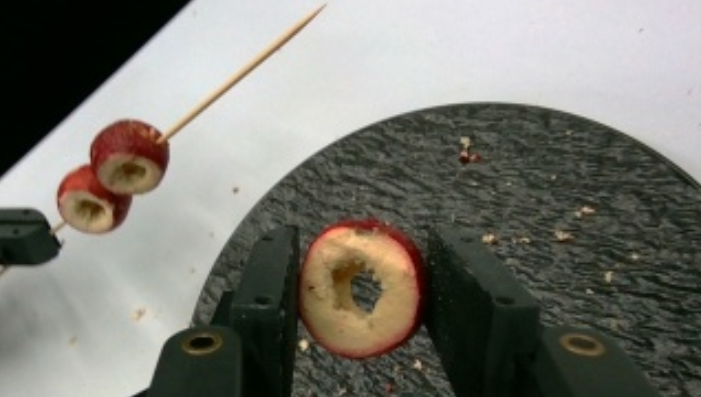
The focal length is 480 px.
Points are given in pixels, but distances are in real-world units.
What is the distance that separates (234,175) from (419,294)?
22.5 cm

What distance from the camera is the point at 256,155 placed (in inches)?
11.85

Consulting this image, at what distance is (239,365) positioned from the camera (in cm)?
6.1

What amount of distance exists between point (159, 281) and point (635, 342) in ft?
0.77

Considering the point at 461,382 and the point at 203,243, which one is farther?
the point at 203,243

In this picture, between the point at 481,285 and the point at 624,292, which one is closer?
the point at 481,285

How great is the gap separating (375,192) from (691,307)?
126mm

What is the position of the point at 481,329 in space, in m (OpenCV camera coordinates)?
(0.020, 0.020, 0.073)

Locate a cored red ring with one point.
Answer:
(362, 287)

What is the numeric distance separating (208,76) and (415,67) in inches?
7.09

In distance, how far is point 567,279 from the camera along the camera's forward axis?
17.4cm

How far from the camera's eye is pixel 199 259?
269mm

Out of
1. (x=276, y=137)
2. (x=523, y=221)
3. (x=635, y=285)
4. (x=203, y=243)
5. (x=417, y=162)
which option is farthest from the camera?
(x=276, y=137)

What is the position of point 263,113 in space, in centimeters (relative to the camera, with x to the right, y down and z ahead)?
(-5.9, -5.7, 32.3)

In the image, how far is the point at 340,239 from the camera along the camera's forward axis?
0.317 ft

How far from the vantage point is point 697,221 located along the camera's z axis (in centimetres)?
16.0

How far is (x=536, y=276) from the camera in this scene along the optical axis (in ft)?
0.59

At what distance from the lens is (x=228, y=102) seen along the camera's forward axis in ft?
1.15
